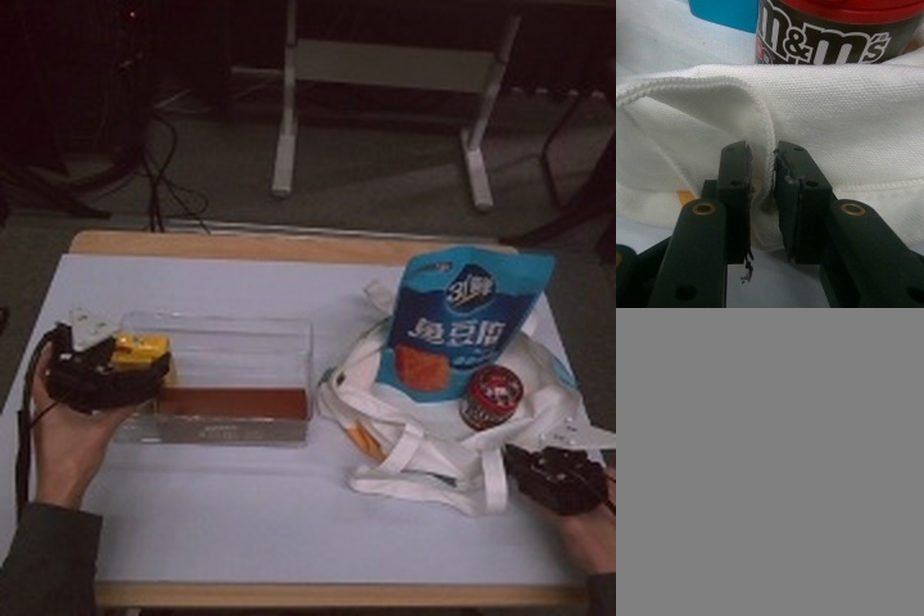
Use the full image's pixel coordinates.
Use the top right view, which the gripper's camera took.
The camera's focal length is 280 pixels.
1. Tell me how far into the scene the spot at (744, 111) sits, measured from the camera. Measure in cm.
~8.4 centimeters
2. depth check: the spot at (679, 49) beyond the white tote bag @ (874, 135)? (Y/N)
Y
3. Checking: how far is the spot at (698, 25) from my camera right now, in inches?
~6.9 inches
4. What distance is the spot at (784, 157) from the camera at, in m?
~0.086 meters
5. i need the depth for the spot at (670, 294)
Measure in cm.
~4.6 centimeters
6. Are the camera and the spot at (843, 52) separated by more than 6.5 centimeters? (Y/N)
Y
